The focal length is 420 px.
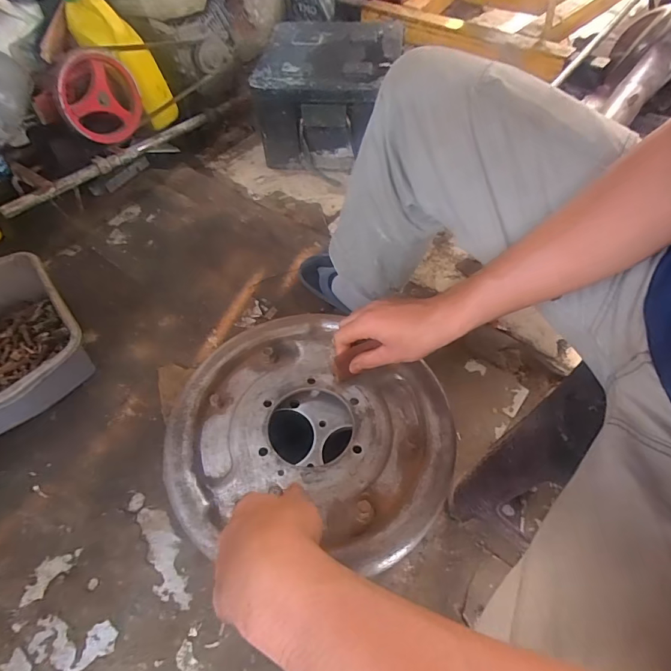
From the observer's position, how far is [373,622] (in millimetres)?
171

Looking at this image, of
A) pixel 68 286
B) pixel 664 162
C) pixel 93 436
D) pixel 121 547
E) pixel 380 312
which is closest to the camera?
pixel 664 162

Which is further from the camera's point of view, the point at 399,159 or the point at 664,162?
the point at 399,159

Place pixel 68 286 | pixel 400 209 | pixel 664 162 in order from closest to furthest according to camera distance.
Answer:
pixel 664 162
pixel 400 209
pixel 68 286

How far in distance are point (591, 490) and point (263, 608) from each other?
24.2 cm

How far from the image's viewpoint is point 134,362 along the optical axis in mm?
817

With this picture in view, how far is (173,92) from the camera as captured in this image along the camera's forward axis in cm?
107.7

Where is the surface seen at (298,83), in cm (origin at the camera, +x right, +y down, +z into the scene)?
(-8.9, -60.6, 100.2)

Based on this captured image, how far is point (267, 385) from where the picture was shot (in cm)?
48.5

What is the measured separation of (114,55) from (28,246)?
1.635 ft

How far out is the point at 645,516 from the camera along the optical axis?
256 millimetres

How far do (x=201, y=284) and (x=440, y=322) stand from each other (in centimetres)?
65.5

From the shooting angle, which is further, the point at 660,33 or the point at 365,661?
the point at 660,33

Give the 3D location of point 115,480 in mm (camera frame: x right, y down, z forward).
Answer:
(-366, 241, 693)

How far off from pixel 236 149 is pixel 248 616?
50.27 inches

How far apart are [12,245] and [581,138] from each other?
1.201m

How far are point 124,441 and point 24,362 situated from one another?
22.3 cm

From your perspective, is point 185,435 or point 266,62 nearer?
point 185,435

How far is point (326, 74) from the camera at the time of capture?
3.341ft

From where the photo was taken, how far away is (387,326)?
42.0 centimetres

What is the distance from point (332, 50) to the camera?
1.085 meters

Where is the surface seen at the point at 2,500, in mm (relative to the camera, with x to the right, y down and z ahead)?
(-542, 270, 678)

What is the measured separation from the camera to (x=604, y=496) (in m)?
0.286
